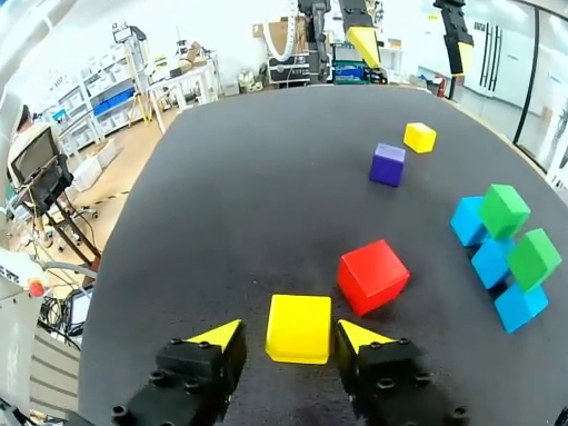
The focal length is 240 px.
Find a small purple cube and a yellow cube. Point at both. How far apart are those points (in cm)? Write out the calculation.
Small purple cube: pixel (388, 158), depth: about 19.8 cm
Yellow cube: pixel (299, 318), depth: about 10.6 cm
Gap across the image: about 14.0 cm
Depth gap = 19.8 - 10.6 = 9.2 cm
Distance = sqrt(gap across the image^2 + depth gap^2) = sqrt(14.0^2 + 9.2^2) = 16.8 cm
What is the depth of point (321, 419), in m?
0.097
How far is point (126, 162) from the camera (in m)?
2.008
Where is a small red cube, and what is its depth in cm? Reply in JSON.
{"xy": [374, 275], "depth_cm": 12.2}
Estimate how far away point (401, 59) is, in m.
3.264
